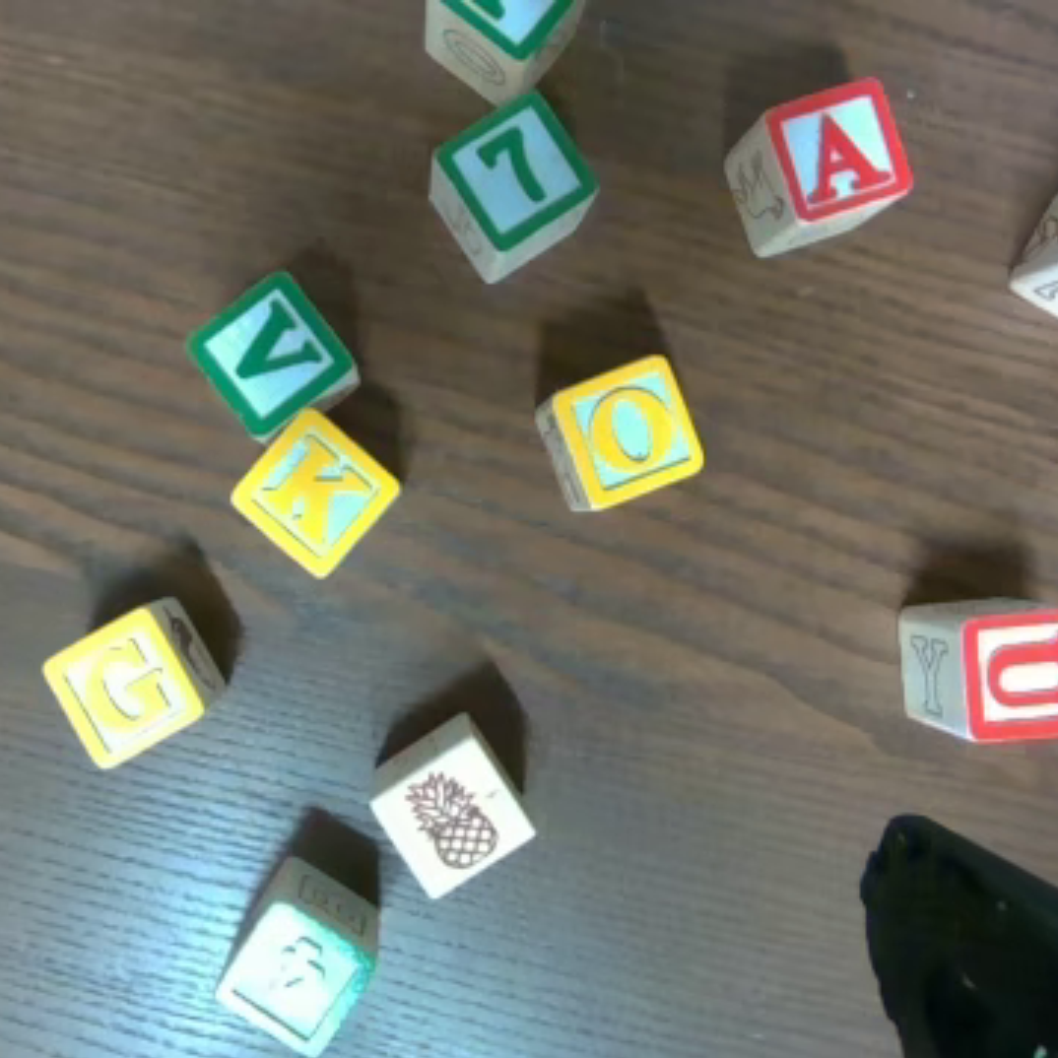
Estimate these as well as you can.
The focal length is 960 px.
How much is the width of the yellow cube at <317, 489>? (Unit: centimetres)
3.1 cm
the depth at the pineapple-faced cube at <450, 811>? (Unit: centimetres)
22.8 cm
